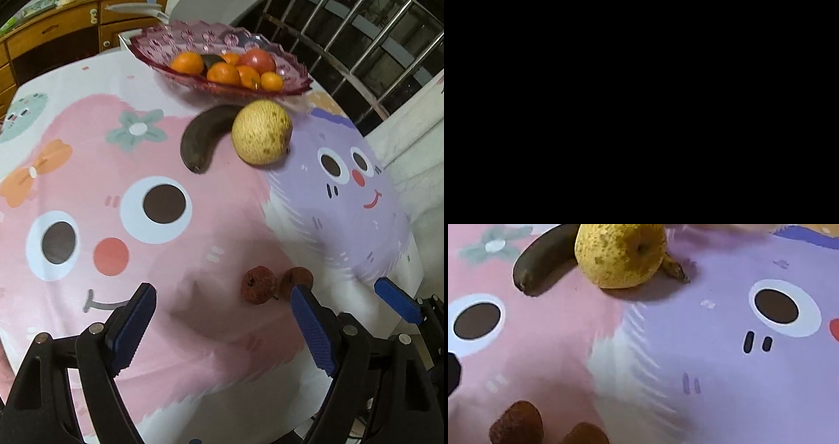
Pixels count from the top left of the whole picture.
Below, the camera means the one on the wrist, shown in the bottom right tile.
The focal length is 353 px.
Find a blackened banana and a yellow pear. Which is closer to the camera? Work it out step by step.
Blackened banana: at (540, 259), depth ≈ 27.5 cm
Yellow pear: at (621, 240), depth ≈ 23.1 cm
Comparison: 23.1 < 27.5
Answer: yellow pear
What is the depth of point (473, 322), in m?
0.266
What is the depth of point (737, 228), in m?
0.332
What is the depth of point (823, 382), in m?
0.222
